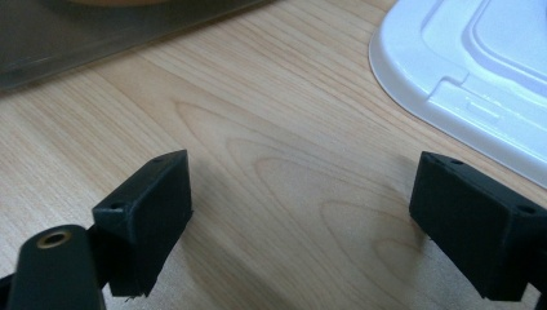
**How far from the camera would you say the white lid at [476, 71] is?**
Close to 12.1 centimeters.

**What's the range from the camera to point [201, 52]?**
Roughly 13.8 centimeters.

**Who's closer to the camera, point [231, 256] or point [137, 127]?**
Point [231, 256] is nearer.

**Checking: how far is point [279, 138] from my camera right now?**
That's 11.5 centimeters.

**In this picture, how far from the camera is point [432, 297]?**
About 8.8 centimeters from the camera.

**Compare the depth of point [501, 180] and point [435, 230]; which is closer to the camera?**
Point [435, 230] is closer.

